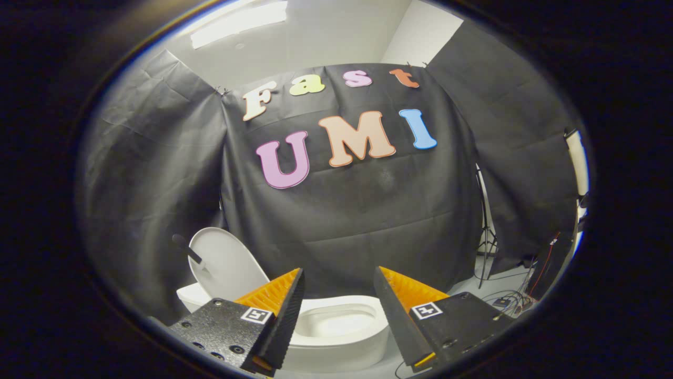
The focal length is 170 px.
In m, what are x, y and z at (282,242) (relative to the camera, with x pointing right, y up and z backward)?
(-0.251, -0.238, -0.662)

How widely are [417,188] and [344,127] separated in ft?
1.473

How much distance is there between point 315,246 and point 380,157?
509 millimetres

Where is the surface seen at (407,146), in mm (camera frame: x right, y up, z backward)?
(301, 246, -708)

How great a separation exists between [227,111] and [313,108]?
0.537 m

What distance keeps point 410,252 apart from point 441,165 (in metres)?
0.483

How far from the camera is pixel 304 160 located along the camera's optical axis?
70.2cm

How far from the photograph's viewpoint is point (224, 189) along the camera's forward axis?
66.3 centimetres

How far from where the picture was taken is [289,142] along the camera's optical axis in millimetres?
714

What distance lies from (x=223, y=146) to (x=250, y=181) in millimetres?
297

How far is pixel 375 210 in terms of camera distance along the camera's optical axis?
2.209 feet

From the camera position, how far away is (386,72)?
77.6cm

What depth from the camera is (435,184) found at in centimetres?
68.2

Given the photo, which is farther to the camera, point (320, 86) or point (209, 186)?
point (320, 86)

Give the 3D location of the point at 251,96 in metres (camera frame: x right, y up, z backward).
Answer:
(-0.551, 0.682, -0.751)

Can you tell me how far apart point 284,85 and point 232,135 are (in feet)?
1.497

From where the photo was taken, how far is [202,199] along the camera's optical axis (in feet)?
1.789

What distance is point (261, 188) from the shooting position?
690 mm

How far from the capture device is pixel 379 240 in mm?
658
